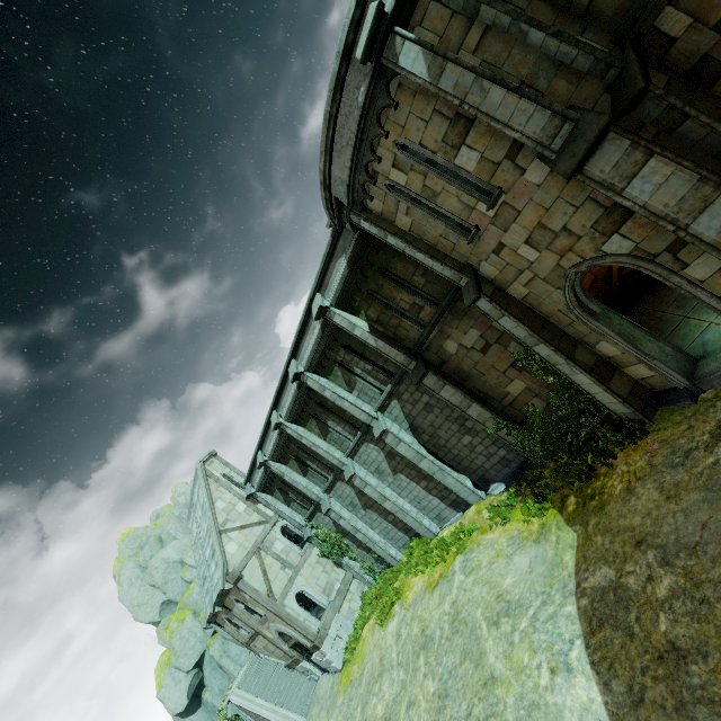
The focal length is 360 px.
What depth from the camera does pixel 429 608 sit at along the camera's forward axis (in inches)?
508

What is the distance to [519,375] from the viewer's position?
475 inches

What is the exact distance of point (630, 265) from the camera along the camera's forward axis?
718 cm

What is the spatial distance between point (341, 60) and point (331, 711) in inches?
959

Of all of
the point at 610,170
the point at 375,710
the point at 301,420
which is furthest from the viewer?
the point at 301,420

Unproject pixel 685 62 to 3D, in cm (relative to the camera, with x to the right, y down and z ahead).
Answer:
(511, -468, 567)

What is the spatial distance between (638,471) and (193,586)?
35331 millimetres

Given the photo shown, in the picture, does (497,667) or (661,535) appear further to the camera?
(497,667)

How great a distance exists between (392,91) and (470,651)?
13.5 metres

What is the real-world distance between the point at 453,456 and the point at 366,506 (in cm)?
661

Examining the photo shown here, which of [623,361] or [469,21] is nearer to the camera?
[469,21]

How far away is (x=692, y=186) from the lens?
5812 mm

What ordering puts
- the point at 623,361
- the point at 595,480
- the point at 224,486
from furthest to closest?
1. the point at 224,486
2. the point at 595,480
3. the point at 623,361

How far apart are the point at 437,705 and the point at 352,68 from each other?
15232 mm

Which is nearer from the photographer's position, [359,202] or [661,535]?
[661,535]

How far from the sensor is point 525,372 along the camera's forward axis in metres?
11.9

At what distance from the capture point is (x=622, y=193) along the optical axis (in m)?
6.27

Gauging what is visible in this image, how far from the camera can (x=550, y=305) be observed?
8984 mm

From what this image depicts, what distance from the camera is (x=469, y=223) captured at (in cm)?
848

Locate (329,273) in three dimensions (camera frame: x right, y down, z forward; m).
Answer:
(-1.14, -3.22, 13.31)

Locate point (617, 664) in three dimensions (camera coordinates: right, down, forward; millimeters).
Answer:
(4368, 5152, 6117)

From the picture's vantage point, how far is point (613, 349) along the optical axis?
8.82m

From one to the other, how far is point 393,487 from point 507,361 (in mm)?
8752
